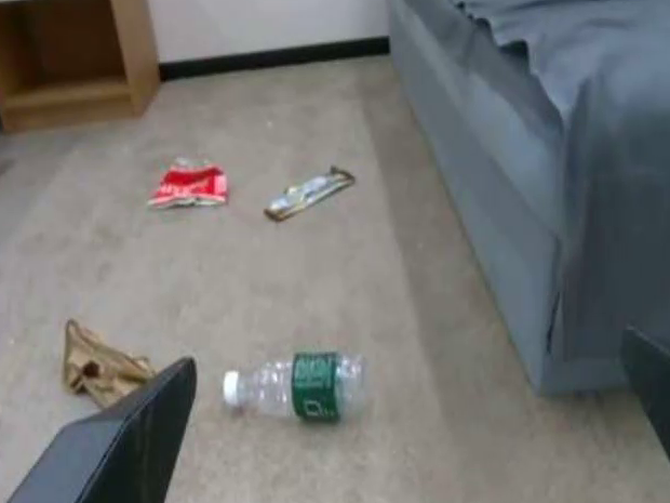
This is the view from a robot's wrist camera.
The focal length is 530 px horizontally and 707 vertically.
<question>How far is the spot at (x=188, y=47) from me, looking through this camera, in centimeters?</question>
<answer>192.5 centimeters</answer>
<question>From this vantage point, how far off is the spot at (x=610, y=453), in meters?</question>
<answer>0.566 meters</answer>
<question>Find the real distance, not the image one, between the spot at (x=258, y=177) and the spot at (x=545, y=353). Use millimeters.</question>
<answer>793 millimeters</answer>
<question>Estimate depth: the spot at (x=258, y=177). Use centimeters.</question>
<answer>123.9 centimeters</answer>
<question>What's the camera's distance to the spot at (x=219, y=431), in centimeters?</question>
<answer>66.1 centimeters</answer>
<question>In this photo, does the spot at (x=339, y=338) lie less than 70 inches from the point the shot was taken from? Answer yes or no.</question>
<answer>yes</answer>
